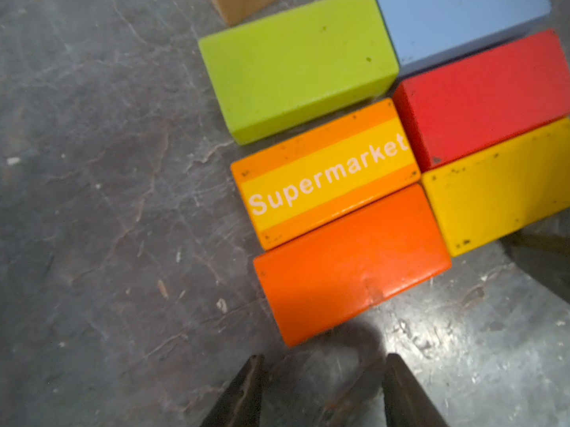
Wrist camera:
1. lateral delta fingertips to the orange block at (350, 262)
0.009m to the right
2. What's the remaining forward stroke to the orange block at (350, 262)?
0.010m
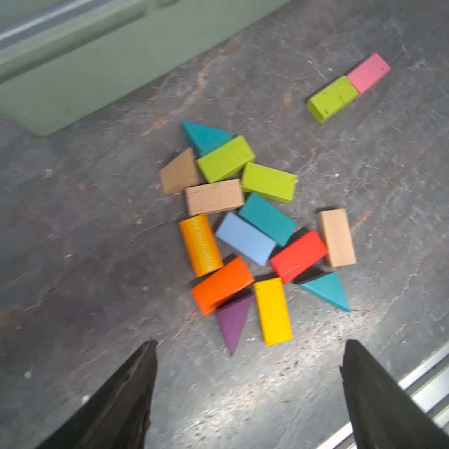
3. lateral delta fingertips to the purple triangle at (234, 322)
0.013m to the left
4. What's the remaining forward stroke to the yellow bar at (272, 311)?
0.126m
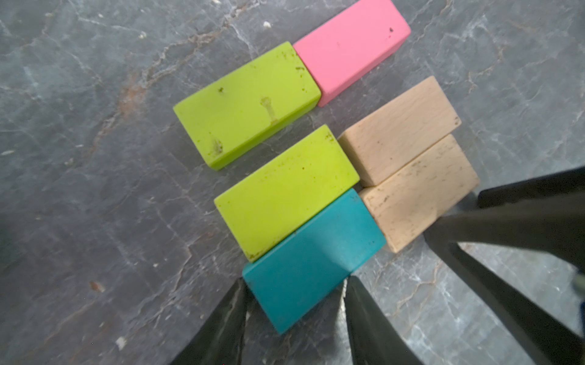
5. lateral delta fingertips to the pink block at (351, 47)
0.028m to the right
6. What's the remaining forward stroke to the pink block at (351, 47)?
0.056m
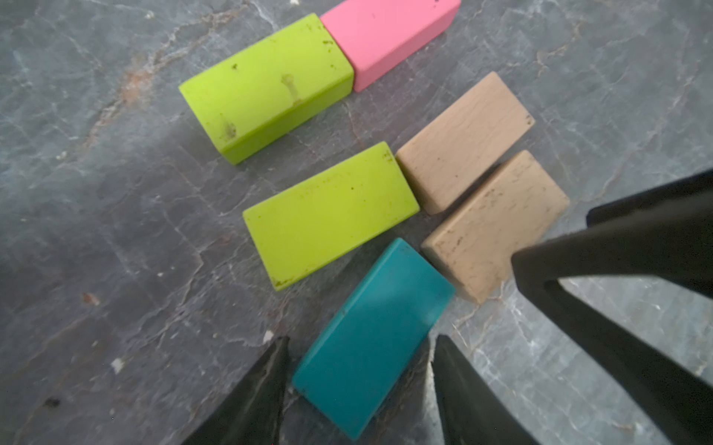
7. lateral delta fingertips to the teal block at (380, 320)
0.008m to the right
